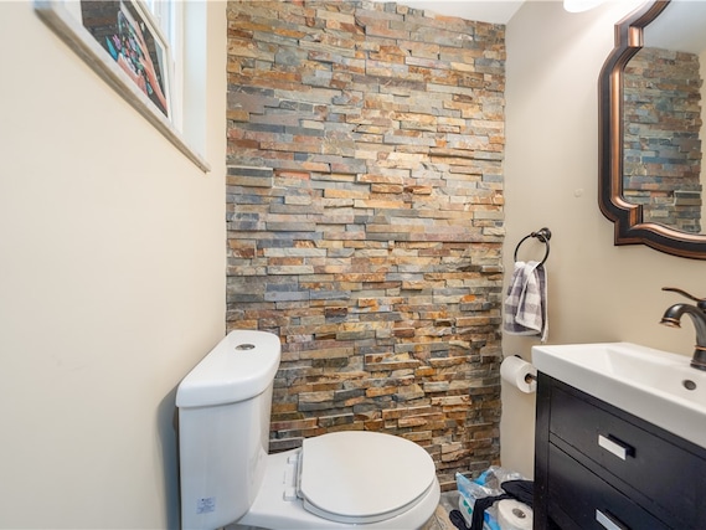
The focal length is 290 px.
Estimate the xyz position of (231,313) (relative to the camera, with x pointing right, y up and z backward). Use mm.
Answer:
(-559, -222, -1313)

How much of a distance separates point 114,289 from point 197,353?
19.8 inches

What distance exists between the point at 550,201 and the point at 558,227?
132 mm

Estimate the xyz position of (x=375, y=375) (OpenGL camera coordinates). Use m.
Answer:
(0.11, -0.55, -1.43)

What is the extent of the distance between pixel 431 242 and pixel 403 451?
93 cm

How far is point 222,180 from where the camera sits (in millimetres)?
1246

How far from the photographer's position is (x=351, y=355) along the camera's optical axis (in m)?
1.42

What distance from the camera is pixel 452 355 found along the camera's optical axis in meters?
1.50

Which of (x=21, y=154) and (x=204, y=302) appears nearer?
(x=21, y=154)

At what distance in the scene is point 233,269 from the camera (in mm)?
1302

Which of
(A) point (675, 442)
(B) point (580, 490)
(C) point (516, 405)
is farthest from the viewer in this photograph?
(C) point (516, 405)

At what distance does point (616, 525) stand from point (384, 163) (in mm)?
1423

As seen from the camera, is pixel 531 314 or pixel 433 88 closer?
pixel 531 314

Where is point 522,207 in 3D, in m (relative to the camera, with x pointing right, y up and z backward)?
(0.84, 0.28, -1.43)

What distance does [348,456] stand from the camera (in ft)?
3.43

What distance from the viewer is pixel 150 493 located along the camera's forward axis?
67 cm

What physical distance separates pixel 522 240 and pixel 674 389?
2.35 ft

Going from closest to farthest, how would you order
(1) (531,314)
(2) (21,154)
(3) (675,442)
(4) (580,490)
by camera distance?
(2) (21,154)
(3) (675,442)
(4) (580,490)
(1) (531,314)

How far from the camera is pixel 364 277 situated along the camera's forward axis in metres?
1.42

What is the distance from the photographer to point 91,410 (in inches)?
18.1

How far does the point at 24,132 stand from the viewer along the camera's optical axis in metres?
0.35

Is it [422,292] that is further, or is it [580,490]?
[422,292]

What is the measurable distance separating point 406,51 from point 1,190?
1633mm
